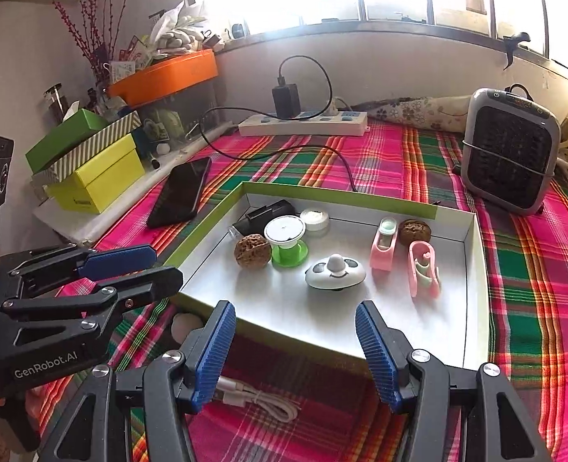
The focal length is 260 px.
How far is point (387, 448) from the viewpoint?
0.100 metres

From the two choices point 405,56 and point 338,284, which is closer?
point 338,284

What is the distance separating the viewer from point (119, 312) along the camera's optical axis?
0.104m

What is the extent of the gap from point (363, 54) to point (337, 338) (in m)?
0.526

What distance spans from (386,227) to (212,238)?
0.541ft

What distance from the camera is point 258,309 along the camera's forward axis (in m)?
0.193

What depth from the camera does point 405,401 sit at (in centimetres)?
5.7

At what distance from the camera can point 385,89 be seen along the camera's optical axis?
0.449m

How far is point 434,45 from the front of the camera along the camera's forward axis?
1.110 feet

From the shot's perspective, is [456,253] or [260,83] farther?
[260,83]

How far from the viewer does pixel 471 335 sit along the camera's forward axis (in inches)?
5.16

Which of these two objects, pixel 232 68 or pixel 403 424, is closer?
pixel 403 424

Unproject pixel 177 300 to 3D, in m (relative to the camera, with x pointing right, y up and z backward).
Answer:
(-0.086, -0.055, -0.187)

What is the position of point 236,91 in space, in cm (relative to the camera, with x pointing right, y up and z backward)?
(-12.7, 36.7, -59.2)

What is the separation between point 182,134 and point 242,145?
0.189 metres

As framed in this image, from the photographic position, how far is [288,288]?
0.204 meters

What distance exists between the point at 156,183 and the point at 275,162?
24.5cm
